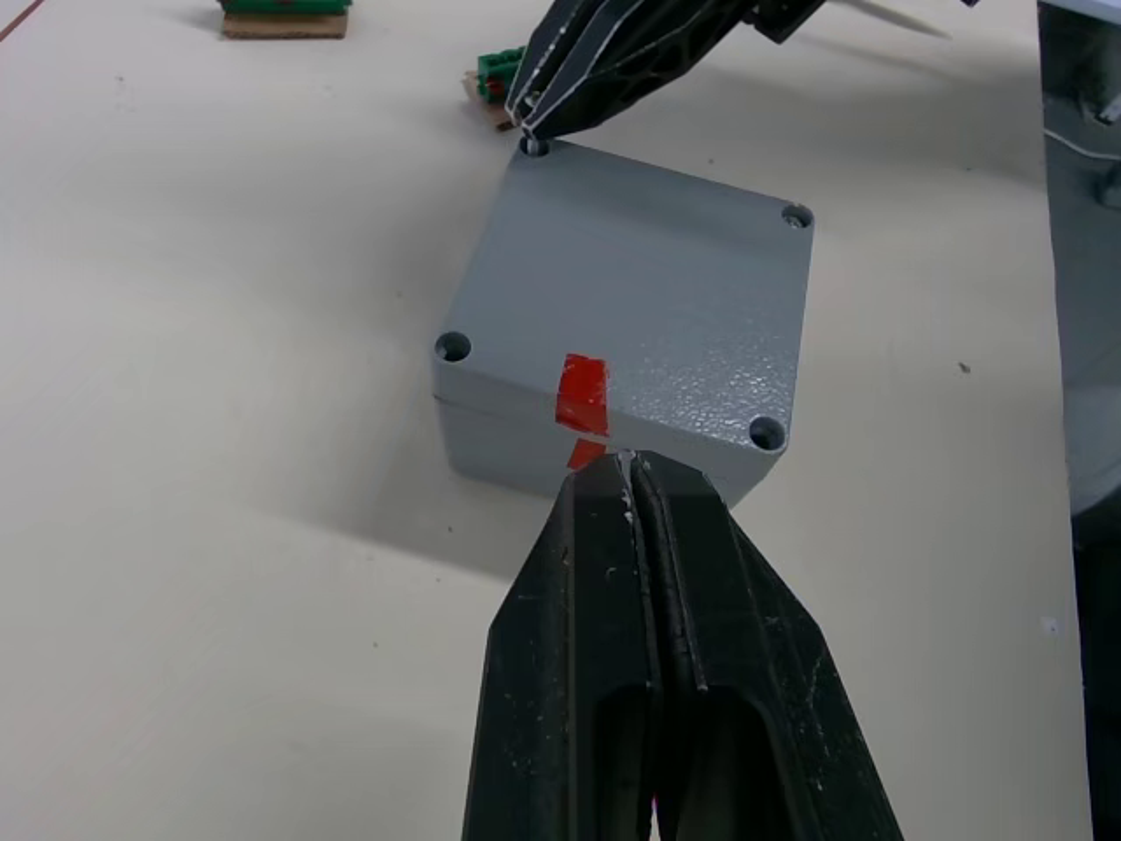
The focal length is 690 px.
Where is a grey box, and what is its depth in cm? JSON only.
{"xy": [668, 275], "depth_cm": 15.1}
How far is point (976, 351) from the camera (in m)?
0.225
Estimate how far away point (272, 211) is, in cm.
21.8
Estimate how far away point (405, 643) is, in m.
0.162
